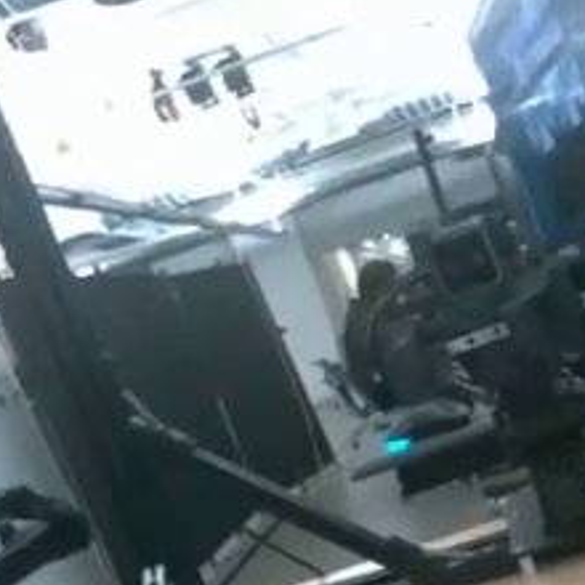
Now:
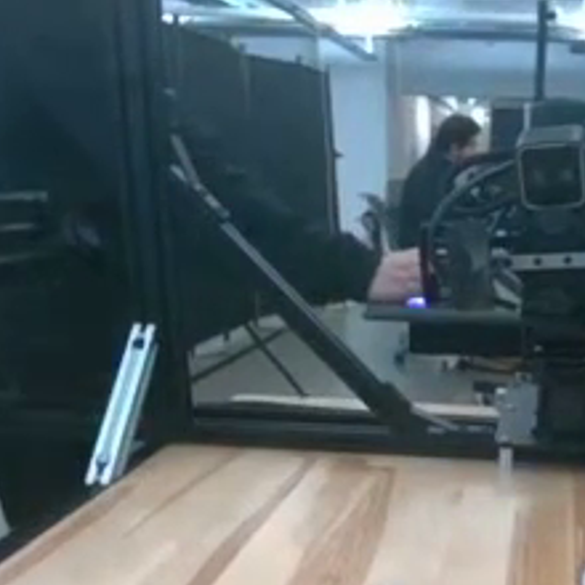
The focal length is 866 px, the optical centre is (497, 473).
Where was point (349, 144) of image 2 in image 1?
[289, 317]
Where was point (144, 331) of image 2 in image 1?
[155, 573]
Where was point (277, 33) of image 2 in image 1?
[191, 245]
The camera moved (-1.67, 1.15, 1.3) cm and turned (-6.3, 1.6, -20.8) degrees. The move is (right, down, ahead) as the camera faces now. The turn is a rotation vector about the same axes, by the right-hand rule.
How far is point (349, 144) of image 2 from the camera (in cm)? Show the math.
Match in image 1: (289, 317)
Lens distortion: small
Corrected for the turn = (289, 317) rotated by (6.3, -1.6, 20.8) degrees = (346, 146)
Disparity in x = 346 − 349 = -3 px, too small to triangulate
Estimated depth ≈ 478.8 cm
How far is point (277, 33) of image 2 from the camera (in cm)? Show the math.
Match in image 1: (191, 245)
Lens distortion: small
Corrected for the turn = (191, 245) rotated by (6.3, -1.6, 20.8) degrees = (275, 34)
Disparity in x = 275 − 277 = -2 px, too small to triangulate
Estimated depth ≈ 455.7 cm
